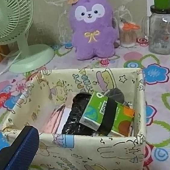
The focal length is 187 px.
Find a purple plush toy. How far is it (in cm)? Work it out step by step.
Pixel: (93, 24)
Endpoints: (71, 26), (112, 22)
Span in pixels = √((112 - 71)² + (26 - 22)²) = 41 px
Physical span ≈ 12.8 cm
Distance = focal length × physical span / span in pixels = 187 × 12.8 / 41 = 58.4 cm
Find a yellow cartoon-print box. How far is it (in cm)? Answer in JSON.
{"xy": [93, 155], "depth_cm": 22.1}
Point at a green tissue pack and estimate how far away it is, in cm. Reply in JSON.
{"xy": [102, 109], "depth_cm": 27.7}
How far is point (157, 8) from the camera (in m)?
0.486
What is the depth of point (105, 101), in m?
0.289
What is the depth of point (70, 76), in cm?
34.2
